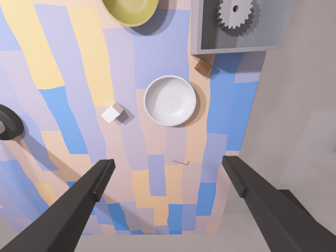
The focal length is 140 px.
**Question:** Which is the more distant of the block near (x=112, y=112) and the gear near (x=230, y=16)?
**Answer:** block

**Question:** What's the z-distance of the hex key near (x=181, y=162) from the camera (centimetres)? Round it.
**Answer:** 39

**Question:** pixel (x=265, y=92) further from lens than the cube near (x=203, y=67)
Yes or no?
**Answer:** yes

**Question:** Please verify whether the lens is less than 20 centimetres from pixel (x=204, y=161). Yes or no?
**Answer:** no

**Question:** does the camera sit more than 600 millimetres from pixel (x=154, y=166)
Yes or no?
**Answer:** no

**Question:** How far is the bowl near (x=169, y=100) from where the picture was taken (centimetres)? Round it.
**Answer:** 30

